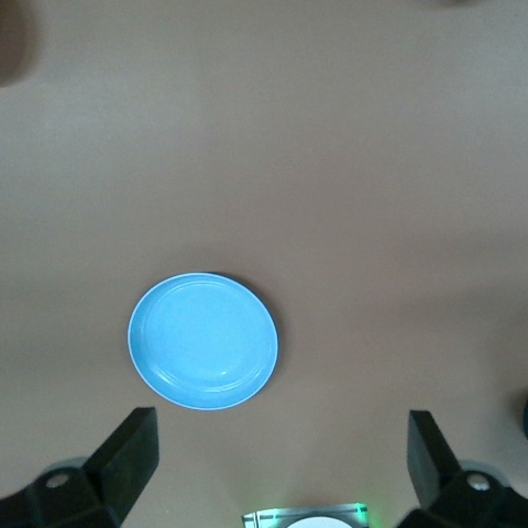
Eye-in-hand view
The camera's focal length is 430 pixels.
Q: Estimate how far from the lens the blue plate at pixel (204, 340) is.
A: 583 mm
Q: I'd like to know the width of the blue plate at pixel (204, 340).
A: 201 mm
